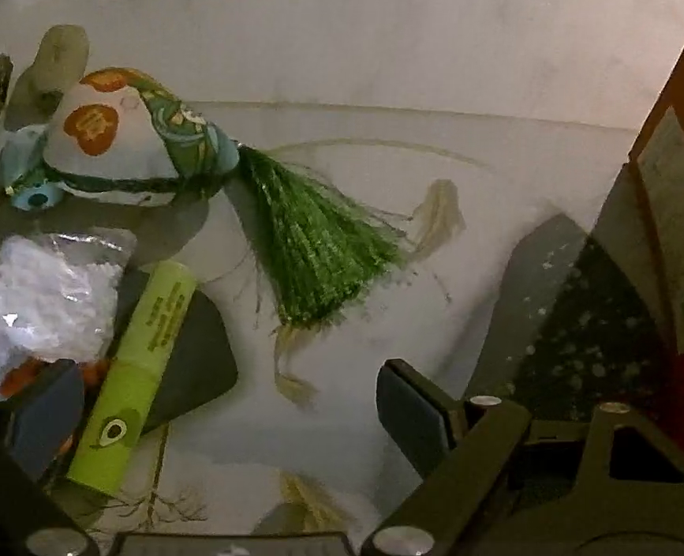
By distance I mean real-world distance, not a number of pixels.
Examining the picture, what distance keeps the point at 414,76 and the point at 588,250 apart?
0.386 ft

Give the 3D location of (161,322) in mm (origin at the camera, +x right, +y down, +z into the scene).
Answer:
(-58, 15, 184)

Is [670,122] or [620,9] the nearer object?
[670,122]

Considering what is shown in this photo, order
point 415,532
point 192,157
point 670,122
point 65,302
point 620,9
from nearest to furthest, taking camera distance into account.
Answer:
point 415,532
point 65,302
point 192,157
point 670,122
point 620,9

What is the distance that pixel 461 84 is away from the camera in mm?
276

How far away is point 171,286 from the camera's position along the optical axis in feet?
0.627

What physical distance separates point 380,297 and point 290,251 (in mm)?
37

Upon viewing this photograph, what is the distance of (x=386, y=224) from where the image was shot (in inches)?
9.05

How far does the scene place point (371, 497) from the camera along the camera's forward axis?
178 millimetres

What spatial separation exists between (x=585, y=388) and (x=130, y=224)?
18.4cm

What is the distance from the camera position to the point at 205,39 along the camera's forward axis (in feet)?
0.904

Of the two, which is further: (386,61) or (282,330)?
(386,61)

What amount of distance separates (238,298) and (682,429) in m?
0.177

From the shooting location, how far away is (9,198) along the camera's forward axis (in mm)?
212

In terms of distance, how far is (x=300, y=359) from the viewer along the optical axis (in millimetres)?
199

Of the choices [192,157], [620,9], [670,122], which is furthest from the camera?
[620,9]

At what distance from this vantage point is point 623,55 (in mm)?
308

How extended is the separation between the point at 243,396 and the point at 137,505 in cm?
5.0

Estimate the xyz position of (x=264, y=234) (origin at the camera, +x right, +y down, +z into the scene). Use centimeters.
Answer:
(-2.9, -1.6, 22.0)

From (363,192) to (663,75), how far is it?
0.219 m

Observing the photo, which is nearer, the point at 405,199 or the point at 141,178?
the point at 141,178

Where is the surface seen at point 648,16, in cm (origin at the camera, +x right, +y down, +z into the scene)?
(22.1, -17.0, 33.9)

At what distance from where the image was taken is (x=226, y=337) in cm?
19.9
